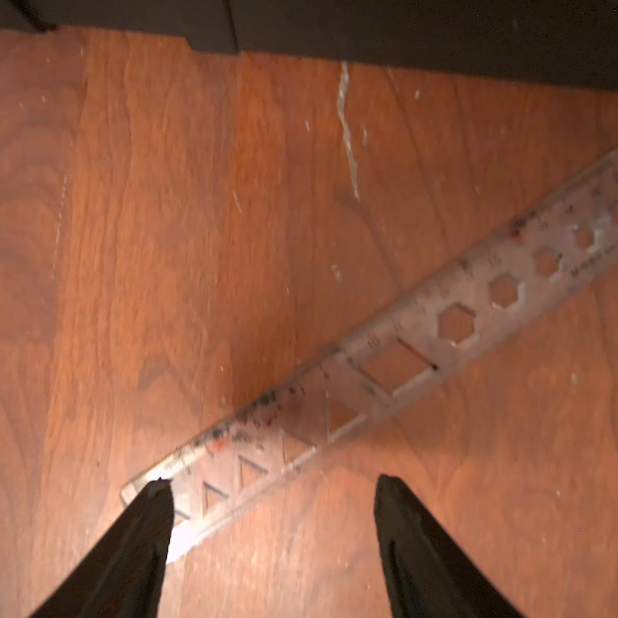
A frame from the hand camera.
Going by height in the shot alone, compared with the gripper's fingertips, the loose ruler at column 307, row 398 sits higher.
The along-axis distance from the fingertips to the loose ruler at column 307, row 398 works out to 3.6 cm.
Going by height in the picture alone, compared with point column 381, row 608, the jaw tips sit higher.
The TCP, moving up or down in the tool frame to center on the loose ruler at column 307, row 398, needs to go 0.4 cm up.
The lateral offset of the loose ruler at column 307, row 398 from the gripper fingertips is 0.9 cm right.
